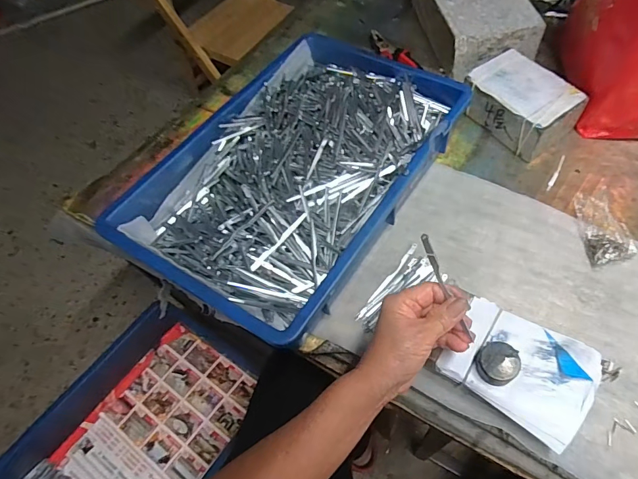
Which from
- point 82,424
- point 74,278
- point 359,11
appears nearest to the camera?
point 82,424

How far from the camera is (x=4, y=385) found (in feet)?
3.400

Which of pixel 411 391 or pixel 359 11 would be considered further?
pixel 359 11

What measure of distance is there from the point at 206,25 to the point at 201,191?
0.875 m

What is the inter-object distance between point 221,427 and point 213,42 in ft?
3.309

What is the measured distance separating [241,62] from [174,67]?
96.2cm

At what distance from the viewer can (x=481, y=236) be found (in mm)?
489

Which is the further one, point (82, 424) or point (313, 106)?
point (82, 424)

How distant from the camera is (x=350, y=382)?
314 millimetres

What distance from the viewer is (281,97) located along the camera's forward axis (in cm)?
57.1

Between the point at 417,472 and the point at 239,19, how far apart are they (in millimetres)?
1257

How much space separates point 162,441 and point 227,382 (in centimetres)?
13.0

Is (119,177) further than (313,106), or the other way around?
(119,177)

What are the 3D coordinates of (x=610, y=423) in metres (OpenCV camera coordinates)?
(0.294, 0.185, 0.350)

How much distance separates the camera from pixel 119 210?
0.500 meters

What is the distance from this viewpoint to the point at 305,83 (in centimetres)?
58.4

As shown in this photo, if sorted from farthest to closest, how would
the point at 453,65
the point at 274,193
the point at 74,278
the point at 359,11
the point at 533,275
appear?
the point at 74,278 > the point at 359,11 > the point at 453,65 > the point at 274,193 > the point at 533,275

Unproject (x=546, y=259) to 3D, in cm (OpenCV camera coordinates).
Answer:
(28.1, 2.5, 45.4)

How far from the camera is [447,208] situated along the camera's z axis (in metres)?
0.521

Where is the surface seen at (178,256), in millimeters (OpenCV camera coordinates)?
(-164, 23, 508)

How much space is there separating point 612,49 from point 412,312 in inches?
16.86

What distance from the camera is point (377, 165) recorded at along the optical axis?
488mm

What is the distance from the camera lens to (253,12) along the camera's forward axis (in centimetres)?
120.9
